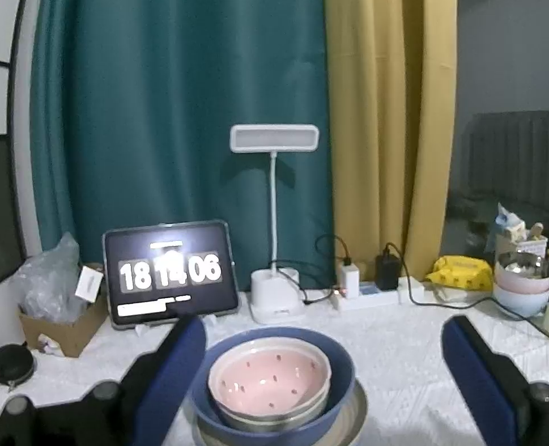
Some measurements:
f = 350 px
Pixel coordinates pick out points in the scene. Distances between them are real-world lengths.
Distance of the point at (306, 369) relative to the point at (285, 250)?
38.9 centimeters
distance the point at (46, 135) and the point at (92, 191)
15.6 centimeters
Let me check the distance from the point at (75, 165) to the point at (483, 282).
87.2 centimeters
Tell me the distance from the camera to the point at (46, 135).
56.6 centimeters
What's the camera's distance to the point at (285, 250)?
72.6 centimeters
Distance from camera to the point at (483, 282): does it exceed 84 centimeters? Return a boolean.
false
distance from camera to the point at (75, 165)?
63.1 centimeters
